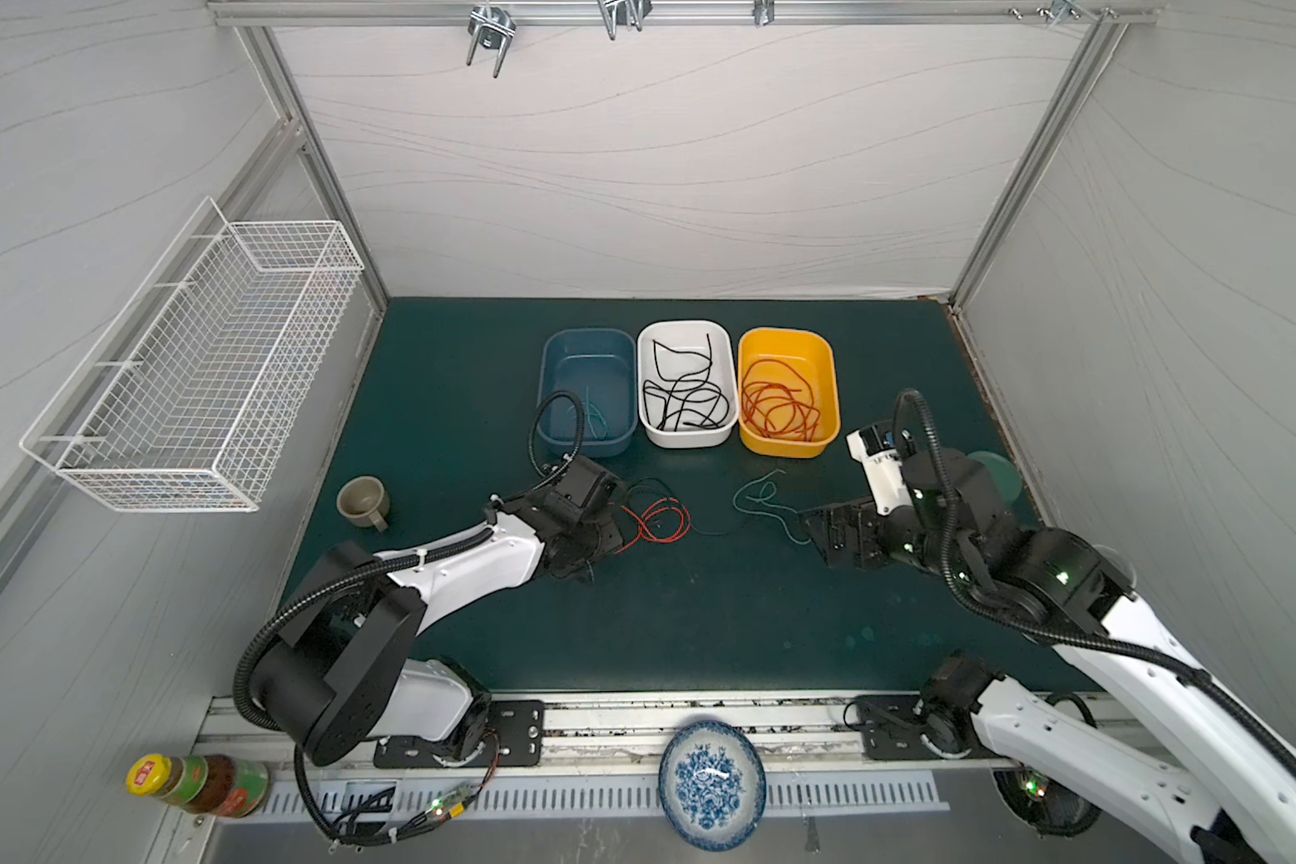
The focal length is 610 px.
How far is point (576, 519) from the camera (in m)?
0.697
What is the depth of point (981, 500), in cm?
50.9
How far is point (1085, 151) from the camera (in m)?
0.932
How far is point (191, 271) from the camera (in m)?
0.708
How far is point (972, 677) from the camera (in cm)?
66.6
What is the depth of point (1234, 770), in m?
0.414
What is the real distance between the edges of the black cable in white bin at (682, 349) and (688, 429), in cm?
17.0
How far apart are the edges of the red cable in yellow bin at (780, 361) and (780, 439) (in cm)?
16.3
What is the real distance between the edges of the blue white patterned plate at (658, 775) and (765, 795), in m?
0.122
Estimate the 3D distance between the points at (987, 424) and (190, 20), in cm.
132.4
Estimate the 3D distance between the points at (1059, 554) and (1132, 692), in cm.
10.2
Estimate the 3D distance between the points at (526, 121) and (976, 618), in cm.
88.4
